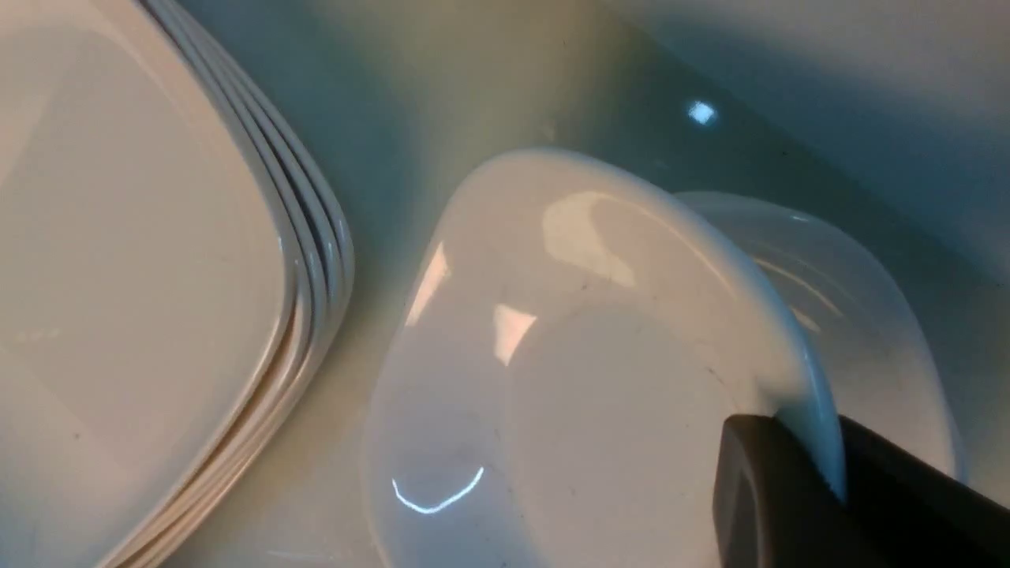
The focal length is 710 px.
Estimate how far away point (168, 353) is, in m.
0.261
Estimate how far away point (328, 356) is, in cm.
27.9
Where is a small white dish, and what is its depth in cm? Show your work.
Pixel: (832, 282)
Endpoints: (756, 200), (965, 476)
Apparent size = sqrt((965 - 756)^2 + (476 - 200)^2) = 346 px
Physical size ≈ 9.4 cm
Distance from the camera = focal length * physical size / apparent size = 710 * 9.4 / 346 = 19.3 cm
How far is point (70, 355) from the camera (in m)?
0.284
